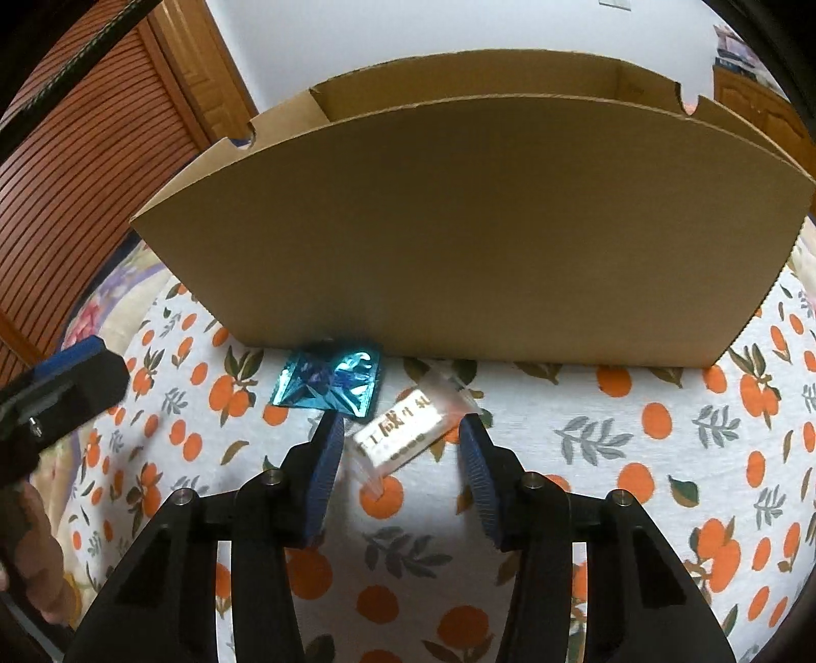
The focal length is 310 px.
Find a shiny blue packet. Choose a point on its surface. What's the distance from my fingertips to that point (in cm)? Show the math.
Where the fingertips would meet: pixel (402, 424), depth ≈ 12.9 cm
Shiny blue packet: pixel (324, 376), depth ≈ 16.1 cm
Forward = object depth − fingertip depth = 16.1 − 12.9 = 3.2 cm
Right of the fingertips ≈ -4.0 cm
Down from the fingertips ≈ -1.7 cm
Straight-line distance = √(forward² + right² + down²) = √(3.2² + (-4.0)² + (-1.7)²) = 5.4 cm
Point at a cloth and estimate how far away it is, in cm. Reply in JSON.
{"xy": [403, 579], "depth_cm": 10.4}
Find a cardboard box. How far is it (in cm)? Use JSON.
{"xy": [531, 205], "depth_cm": 7.5}
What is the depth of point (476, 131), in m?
0.061
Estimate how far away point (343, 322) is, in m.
0.150
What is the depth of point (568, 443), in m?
0.120
